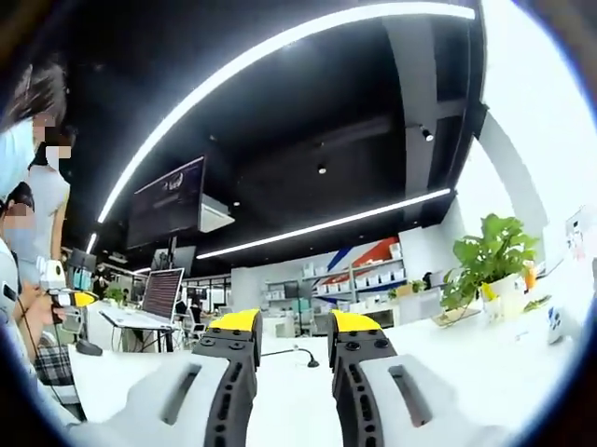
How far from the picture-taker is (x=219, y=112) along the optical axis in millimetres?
1993

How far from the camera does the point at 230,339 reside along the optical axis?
0.067m

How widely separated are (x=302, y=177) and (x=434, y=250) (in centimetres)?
377.7

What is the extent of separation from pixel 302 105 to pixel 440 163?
279.3 cm

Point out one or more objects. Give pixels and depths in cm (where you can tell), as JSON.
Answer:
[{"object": "person", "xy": [23, 233]}, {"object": "bench", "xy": [485, 358]}, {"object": "potted plant", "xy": [487, 261]}, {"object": "hanging screen", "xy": [170, 200], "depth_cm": 77.8}, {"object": "open laptop", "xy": [160, 284], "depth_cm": 72.3}]

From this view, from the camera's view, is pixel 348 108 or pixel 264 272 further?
pixel 264 272

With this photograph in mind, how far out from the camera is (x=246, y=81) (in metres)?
1.705

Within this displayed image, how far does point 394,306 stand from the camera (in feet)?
8.036

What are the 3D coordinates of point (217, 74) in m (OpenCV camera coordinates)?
(-0.626, -1.199, 1.147)

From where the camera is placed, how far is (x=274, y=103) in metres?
2.015

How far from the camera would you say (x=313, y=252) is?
19.243 feet

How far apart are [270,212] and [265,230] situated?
79.1 cm

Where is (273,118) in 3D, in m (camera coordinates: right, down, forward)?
(-0.277, -1.311, 2.206)

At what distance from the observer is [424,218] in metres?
4.516

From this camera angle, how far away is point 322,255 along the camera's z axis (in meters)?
5.680

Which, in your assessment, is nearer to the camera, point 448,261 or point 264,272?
point 448,261

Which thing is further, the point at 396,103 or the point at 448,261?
the point at 448,261

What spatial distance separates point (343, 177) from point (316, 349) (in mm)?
2991
